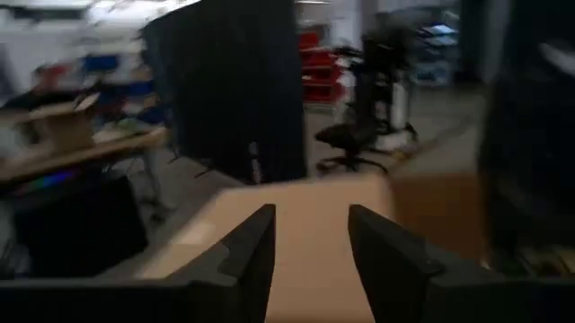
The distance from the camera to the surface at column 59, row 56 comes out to 279 cm.
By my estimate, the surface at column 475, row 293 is 4 cm from the camera.
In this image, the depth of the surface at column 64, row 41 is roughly 281 cm.
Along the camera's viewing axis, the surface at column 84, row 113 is 144 cm out.
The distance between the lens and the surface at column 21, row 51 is 263 cm.
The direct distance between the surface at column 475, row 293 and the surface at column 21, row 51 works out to 373 cm.
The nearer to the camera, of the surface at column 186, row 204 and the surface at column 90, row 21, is the surface at column 186, row 204.
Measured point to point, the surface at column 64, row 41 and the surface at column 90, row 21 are 36 cm apart.
